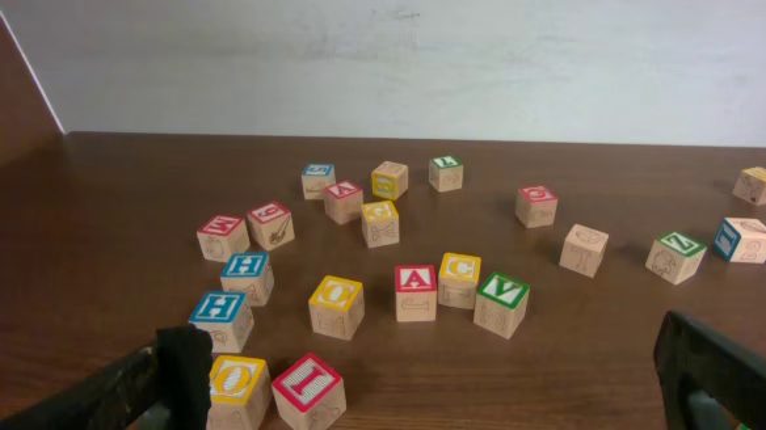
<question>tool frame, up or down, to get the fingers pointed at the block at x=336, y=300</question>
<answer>down</answer>
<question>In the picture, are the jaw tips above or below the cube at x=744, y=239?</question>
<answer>below</answer>
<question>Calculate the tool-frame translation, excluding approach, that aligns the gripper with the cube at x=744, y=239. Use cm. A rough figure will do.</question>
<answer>right by 29 cm, down by 13 cm</answer>
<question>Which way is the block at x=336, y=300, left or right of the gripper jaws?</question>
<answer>left</answer>
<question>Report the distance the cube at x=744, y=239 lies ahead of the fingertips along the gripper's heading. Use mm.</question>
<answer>approximately 248 mm</answer>
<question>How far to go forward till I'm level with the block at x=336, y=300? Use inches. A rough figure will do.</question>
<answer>approximately 7 in</answer>
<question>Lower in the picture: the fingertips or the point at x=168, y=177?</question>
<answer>the fingertips</answer>
